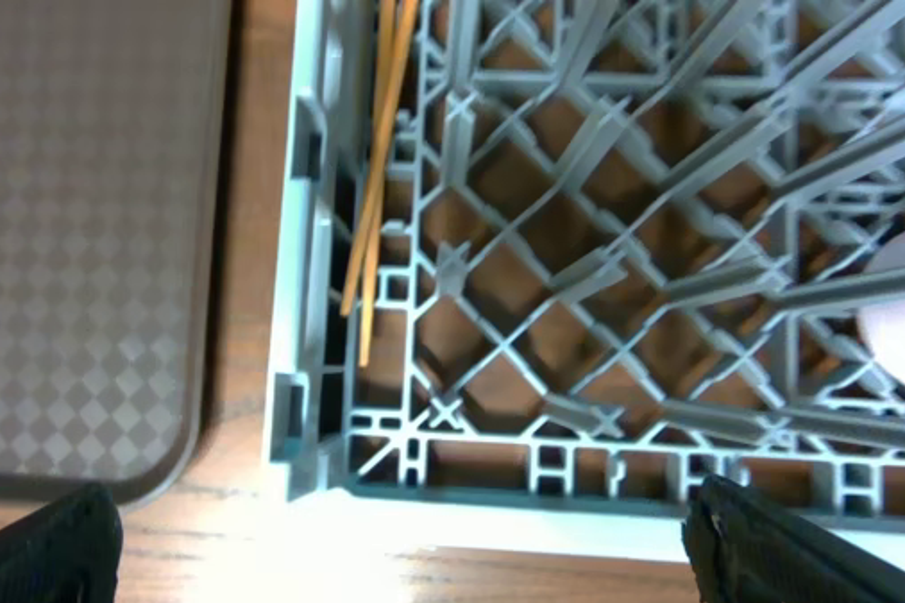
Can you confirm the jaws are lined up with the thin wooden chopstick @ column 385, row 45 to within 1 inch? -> no
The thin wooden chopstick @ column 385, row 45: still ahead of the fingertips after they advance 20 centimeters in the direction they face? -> yes
